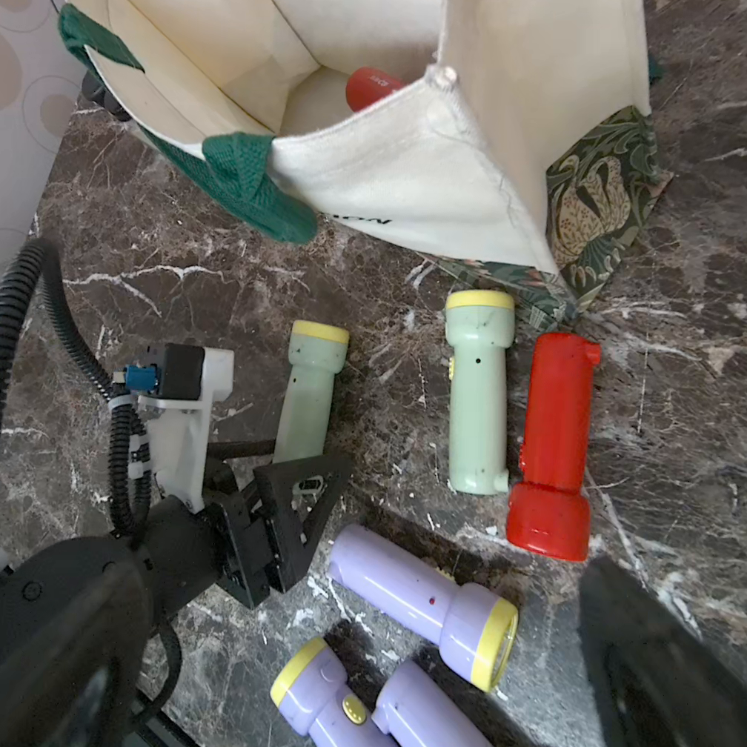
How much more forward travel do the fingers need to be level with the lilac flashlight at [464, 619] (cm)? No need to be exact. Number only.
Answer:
12
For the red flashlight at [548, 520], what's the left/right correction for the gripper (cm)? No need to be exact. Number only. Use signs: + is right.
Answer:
+10
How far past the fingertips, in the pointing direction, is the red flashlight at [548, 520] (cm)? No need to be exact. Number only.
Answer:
14
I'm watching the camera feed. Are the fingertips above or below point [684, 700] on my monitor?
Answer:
above
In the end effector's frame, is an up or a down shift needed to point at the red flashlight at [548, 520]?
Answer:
down
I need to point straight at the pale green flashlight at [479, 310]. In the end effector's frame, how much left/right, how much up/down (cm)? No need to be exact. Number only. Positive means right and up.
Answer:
(+7, -6)
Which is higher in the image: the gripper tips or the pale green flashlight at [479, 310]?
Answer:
the pale green flashlight at [479, 310]
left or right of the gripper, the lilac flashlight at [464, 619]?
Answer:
right
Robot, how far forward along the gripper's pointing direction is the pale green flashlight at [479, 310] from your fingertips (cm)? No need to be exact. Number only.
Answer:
22
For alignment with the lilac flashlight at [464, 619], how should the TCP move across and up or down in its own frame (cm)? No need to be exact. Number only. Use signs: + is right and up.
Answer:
(+6, -19)
